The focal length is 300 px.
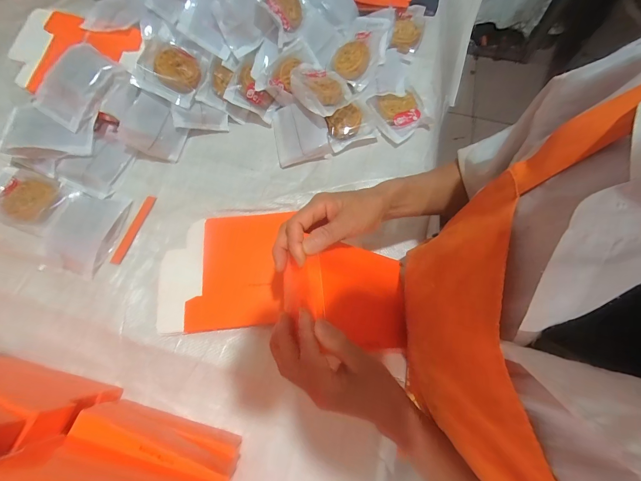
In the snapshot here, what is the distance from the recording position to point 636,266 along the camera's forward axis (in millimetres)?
136

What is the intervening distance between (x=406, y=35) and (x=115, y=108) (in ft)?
1.773

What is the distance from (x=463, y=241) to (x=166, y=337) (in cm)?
39.9

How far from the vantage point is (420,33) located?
583 millimetres

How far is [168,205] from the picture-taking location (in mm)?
472

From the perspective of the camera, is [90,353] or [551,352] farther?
[90,353]

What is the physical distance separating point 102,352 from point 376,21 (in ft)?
2.310

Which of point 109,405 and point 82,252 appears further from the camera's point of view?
point 82,252

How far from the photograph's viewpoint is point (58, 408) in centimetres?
29.2

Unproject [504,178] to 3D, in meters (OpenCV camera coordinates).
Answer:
(0.139, -0.047, 0.224)

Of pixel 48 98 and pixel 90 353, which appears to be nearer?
pixel 90 353

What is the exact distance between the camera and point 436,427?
0.266 metres

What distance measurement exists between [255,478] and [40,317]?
36.9cm

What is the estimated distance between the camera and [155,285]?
0.437 metres

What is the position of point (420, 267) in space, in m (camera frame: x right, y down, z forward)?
(0.107, 0.029, 0.318)

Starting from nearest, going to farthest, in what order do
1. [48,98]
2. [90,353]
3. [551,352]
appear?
[551,352] → [90,353] → [48,98]

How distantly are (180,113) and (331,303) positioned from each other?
418mm

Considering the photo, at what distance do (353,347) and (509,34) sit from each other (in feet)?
5.884

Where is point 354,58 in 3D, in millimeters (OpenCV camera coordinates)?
(61, -328, 531)

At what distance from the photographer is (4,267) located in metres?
0.440

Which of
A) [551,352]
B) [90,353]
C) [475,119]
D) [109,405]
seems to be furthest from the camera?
[475,119]

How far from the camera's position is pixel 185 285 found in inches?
16.98

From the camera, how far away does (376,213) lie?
293 millimetres
